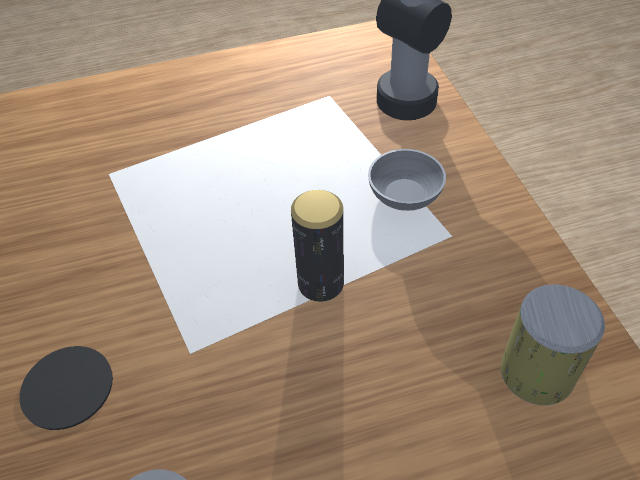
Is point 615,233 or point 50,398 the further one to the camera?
point 615,233

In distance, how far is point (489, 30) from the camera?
2715 millimetres

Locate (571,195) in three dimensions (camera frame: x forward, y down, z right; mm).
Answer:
(2102, -143, 807)

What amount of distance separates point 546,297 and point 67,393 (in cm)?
48.6

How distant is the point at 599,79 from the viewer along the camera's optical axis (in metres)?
2.482

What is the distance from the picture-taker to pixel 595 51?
2.597m

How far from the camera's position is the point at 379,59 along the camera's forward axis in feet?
3.407

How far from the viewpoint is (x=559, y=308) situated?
1.960 ft

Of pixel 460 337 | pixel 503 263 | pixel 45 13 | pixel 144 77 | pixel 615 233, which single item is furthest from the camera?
pixel 45 13

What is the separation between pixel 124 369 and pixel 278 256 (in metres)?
0.217

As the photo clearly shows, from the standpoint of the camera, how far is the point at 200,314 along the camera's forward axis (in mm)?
737

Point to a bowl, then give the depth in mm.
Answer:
[406, 179], 859 mm

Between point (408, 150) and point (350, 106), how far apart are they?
0.160 metres

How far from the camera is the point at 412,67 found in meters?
0.889

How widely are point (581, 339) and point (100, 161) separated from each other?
0.657 meters

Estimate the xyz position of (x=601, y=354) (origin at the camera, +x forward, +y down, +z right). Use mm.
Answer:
(689, 120, 296)

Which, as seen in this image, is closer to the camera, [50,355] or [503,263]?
[50,355]

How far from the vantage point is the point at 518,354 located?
619 millimetres

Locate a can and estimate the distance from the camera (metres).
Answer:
(318, 244), 0.661 metres
